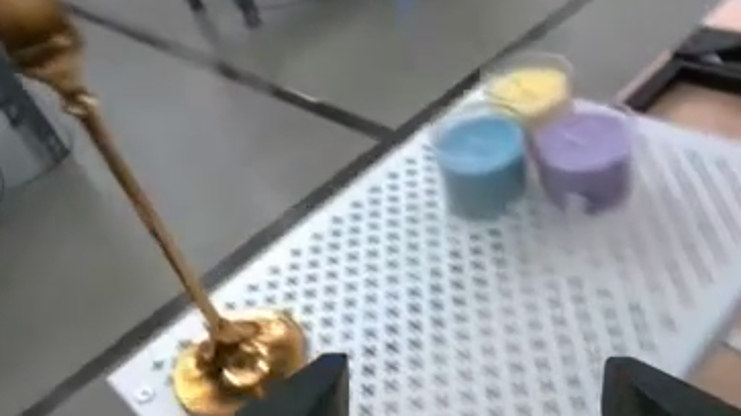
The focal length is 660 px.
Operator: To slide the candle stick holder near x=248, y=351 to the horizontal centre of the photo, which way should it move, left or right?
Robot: Right
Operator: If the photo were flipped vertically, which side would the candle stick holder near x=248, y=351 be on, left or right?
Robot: Left
